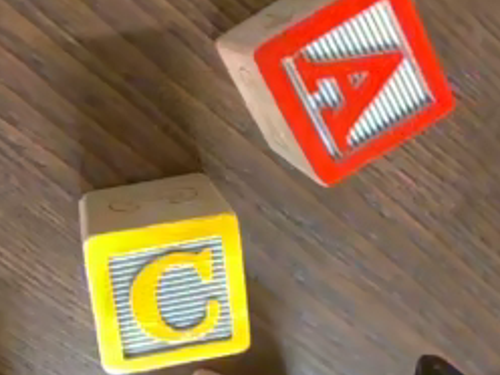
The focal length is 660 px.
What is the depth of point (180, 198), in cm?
13.5
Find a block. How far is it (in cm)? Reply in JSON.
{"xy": [160, 224], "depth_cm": 12.2}
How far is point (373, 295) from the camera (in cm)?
16.8
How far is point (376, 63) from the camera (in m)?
0.119
